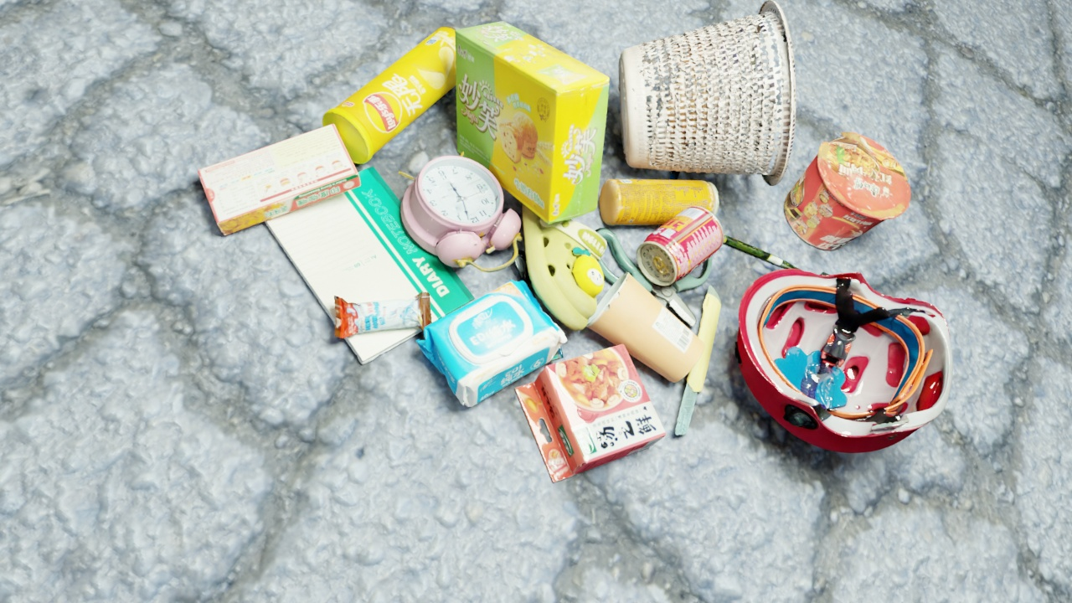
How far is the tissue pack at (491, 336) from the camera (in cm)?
81.5
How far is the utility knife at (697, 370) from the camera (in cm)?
91.3
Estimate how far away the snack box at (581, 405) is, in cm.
82.9
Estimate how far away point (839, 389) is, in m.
0.816
